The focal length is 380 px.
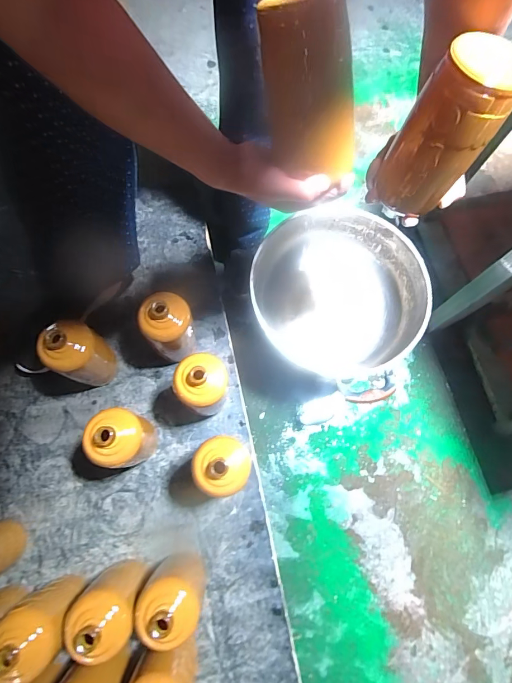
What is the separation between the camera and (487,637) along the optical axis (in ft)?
2.329

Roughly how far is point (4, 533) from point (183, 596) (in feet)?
0.943

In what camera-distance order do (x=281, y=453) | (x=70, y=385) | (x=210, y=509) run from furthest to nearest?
1. (x=281, y=453)
2. (x=70, y=385)
3. (x=210, y=509)

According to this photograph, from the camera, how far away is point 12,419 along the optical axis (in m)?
0.670

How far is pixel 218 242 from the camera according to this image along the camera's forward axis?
0.837 m

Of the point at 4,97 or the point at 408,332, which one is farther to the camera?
the point at 408,332

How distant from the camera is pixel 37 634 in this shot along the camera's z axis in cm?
46.6

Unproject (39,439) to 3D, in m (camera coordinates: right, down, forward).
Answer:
(-0.383, 0.174, 0.665)

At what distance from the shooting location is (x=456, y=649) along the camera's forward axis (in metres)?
0.704

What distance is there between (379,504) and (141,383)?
53.9 cm

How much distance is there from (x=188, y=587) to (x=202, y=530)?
5.19 inches

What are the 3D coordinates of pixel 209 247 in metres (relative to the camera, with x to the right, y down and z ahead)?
(-0.097, -0.198, 0.793)

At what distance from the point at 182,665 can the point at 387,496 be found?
475 millimetres

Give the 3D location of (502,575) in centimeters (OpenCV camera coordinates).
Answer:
(48.8, 46.4, 74.2)

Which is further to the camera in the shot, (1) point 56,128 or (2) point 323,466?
(2) point 323,466

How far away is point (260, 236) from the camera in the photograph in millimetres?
837

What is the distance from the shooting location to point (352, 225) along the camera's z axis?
2.515 feet

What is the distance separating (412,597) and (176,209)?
91.9cm

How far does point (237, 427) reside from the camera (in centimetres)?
68.8

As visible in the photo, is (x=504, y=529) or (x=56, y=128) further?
(x=504, y=529)

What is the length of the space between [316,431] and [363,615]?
0.345 m

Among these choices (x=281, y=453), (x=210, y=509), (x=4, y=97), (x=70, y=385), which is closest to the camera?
(x=4, y=97)

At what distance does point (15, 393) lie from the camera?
684 mm
